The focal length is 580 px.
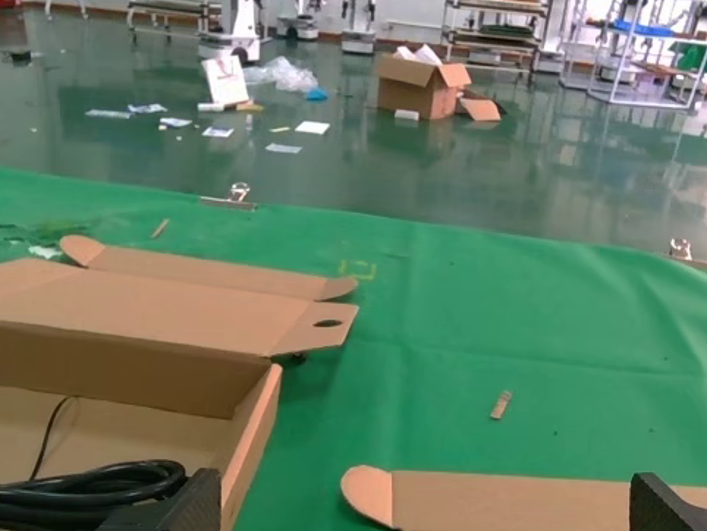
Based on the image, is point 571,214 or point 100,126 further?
point 100,126

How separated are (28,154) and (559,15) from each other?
172.99 inches

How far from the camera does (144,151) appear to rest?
3107mm

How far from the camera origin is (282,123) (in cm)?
373.1

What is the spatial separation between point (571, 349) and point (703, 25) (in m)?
5.37

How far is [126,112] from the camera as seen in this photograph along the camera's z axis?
3637mm

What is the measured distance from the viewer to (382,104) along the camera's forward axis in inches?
166.19

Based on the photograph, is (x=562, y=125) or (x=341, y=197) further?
(x=562, y=125)

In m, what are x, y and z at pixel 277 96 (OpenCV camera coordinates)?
(-0.561, -1.267, 4.287)

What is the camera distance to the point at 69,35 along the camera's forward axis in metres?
5.44

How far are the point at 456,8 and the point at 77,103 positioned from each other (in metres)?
3.40

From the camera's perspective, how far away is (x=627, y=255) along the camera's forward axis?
69.2 centimetres

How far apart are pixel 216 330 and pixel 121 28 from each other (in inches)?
253.59

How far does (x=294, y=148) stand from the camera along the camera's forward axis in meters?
3.34

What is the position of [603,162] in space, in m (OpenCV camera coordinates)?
(1.614, -0.667, 3.582)

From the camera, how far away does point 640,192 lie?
10.424 ft

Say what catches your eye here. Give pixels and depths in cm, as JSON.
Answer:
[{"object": "holed box", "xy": [112, 370], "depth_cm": 41.3}, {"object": "plain lid", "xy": [580, 530], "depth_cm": 34.1}]

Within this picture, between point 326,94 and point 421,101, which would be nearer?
point 421,101
